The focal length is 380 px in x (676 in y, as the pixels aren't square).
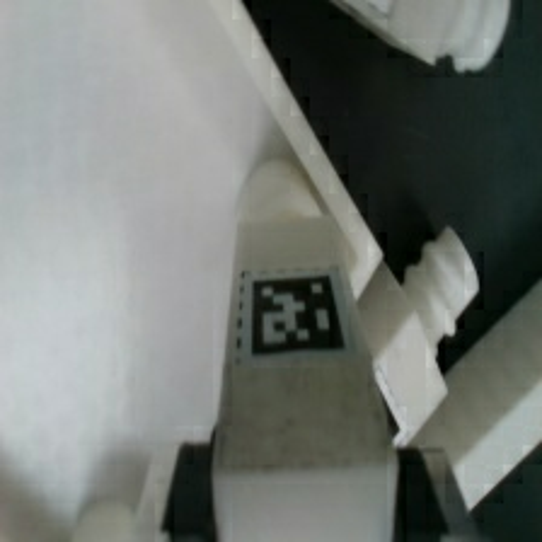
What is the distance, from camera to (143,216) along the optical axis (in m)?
0.148

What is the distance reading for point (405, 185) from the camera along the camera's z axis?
0.550ft

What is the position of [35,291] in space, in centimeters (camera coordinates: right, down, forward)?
(-9.2, 0.5, 14.8)

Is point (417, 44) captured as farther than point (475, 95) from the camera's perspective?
No

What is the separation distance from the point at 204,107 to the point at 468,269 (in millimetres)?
111

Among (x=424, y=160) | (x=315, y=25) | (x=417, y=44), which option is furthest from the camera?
(x=424, y=160)

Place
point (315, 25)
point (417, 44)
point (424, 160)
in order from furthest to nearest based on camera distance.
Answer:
point (424, 160) > point (315, 25) > point (417, 44)

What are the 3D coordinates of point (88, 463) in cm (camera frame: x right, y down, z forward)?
(-8.2, 4.9, 16.9)

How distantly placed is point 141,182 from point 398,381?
0.110 meters

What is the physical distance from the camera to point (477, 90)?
16.4cm

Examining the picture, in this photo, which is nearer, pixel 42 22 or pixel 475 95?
pixel 42 22

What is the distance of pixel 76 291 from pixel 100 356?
1.8cm

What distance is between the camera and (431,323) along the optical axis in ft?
0.515

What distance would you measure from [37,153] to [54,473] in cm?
8.0

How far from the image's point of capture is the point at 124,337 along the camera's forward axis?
0.158 meters

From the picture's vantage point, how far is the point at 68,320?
0.501 feet

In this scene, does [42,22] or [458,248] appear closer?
[42,22]

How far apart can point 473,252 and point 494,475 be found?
0.058 meters

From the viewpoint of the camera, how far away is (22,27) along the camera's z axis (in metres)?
0.127

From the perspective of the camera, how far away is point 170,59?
13.7cm

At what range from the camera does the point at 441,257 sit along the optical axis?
158 mm

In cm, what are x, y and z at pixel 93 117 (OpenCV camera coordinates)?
(-6.5, -3.0, 13.7)

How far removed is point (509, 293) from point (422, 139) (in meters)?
0.072
